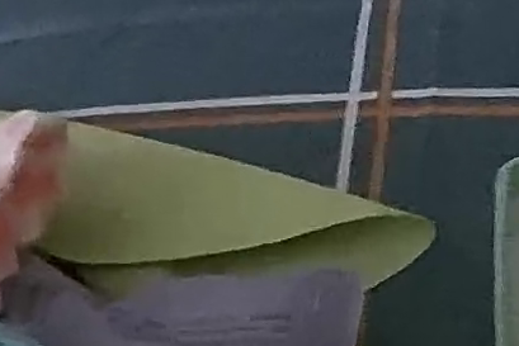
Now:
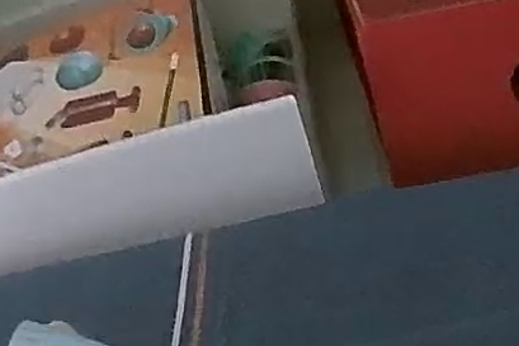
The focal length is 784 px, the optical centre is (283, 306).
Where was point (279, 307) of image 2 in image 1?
out of view
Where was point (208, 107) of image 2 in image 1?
out of view
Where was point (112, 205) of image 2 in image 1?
out of view
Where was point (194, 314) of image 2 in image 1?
out of view
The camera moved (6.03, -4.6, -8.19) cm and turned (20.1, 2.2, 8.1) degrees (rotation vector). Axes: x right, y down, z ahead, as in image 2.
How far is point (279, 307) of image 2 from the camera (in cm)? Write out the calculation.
Match in image 1: out of view, so can't triangulate
Estimated depth ≈ 36.7 cm
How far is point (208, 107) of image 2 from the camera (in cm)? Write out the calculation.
Match in image 1: out of view, so can't triangulate
Estimated depth ≈ 49.5 cm
